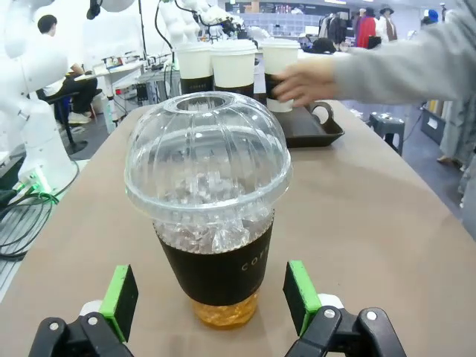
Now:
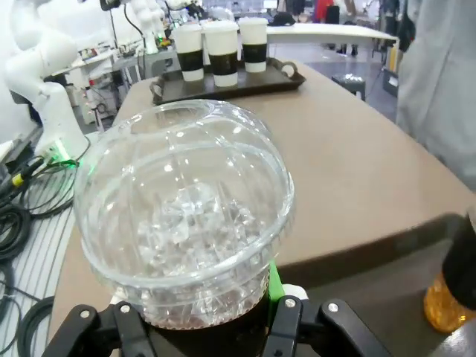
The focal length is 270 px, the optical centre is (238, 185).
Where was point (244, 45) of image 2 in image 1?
[267, 76]
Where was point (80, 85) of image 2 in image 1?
[105, 93]
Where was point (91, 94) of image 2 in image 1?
[113, 105]
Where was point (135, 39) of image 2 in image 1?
[166, 52]
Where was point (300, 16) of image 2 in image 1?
[341, 45]
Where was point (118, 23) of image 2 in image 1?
[149, 33]
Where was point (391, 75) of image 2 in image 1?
[431, 116]
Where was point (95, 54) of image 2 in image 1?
[121, 64]
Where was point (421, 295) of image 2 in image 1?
out of view
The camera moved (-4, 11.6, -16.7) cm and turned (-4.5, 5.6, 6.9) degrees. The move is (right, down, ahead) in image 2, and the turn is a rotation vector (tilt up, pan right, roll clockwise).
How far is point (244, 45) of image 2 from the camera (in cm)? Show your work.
In image 1: (267, 76)
Lens distortion: too large to triangulate
Depth ≈ 72.4 cm
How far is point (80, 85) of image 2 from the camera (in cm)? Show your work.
In image 1: (105, 93)
Lens distortion: too large to triangulate
Depth ≈ 210.6 cm
